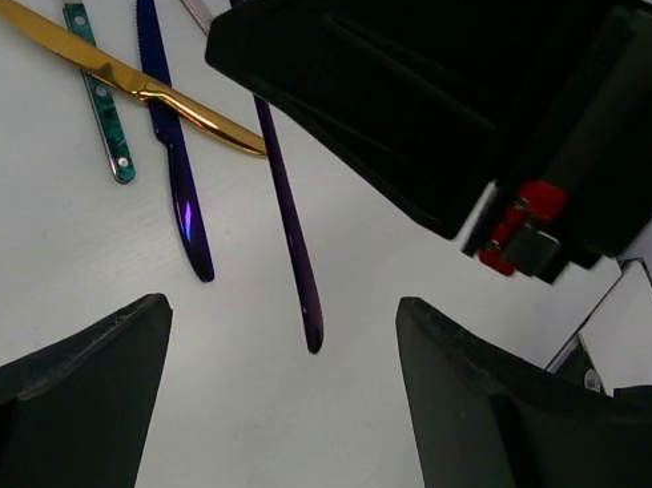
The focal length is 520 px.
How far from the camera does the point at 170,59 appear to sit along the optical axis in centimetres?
35.3

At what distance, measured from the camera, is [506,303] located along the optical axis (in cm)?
51.3

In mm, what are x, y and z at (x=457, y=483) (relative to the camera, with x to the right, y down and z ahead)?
(24, 44, 95)

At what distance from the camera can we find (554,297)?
1.840ft

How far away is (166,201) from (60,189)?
64 mm

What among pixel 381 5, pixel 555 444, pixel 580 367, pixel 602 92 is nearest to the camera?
pixel 555 444

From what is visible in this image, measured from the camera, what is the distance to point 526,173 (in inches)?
3.55

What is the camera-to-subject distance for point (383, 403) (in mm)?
404

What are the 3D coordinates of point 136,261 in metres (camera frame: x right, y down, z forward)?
(-0.117, 0.011, 0.315)

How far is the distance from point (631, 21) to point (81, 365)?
0.102 m

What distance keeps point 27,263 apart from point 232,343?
0.132 meters

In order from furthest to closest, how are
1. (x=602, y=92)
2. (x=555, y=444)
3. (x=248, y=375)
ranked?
1. (x=248, y=375)
2. (x=602, y=92)
3. (x=555, y=444)

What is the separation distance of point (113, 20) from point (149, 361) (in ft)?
0.938

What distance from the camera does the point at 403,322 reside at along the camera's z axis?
14.3cm

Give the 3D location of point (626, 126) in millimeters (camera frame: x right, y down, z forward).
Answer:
(45, -18, 79)

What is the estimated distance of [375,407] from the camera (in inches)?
15.72

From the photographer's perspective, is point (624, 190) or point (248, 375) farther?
point (248, 375)

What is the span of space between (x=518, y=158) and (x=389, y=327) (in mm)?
341

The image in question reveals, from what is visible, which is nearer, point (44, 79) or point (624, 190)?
point (624, 190)

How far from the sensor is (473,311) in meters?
0.483

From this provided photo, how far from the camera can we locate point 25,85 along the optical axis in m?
0.296

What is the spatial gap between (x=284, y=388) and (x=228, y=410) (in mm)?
43

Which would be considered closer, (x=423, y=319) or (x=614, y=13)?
(x=614, y=13)
